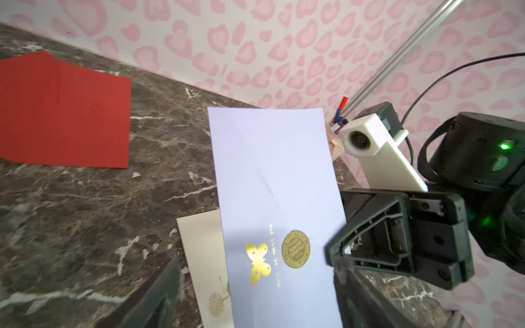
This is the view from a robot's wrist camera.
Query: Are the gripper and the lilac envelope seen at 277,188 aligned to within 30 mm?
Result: yes
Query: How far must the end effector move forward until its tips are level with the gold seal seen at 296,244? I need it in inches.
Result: The gold seal seen at 296,244 is 1.5 in ahead.
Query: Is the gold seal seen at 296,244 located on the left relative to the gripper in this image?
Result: no
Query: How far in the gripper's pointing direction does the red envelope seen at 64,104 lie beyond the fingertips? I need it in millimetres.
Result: I'd say 225 mm.
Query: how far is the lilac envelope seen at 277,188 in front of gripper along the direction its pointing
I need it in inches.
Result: 2.3 in from the fingertips.
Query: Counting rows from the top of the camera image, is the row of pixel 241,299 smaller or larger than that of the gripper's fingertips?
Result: The row number is larger for pixel 241,299.
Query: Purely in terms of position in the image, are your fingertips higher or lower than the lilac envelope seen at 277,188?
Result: In the image, the fingertips appear lower than the lilac envelope seen at 277,188.
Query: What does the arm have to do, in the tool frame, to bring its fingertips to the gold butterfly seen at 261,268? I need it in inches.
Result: Shift 0.1 in right, 1.3 in down and 0.9 in forward.
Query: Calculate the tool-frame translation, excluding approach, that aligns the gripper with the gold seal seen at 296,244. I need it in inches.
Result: The sideways and vertical offset from the gripper's axis to the gold seal seen at 296,244 is 1.2 in right and 1.1 in down.
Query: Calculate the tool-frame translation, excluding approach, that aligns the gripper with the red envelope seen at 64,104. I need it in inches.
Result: The sideways and vertical offset from the gripper's axis to the red envelope seen at 64,104 is 11.5 in left and 1.5 in up.
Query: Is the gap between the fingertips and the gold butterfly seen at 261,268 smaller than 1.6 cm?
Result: no
